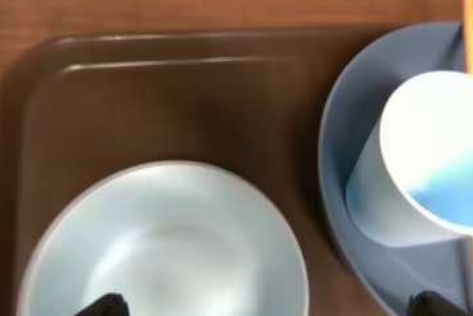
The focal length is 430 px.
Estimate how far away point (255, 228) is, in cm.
23.1
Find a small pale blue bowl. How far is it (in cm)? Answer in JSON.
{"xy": [173, 237], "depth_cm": 23.8}
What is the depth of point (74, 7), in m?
0.29
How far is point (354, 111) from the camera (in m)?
0.27
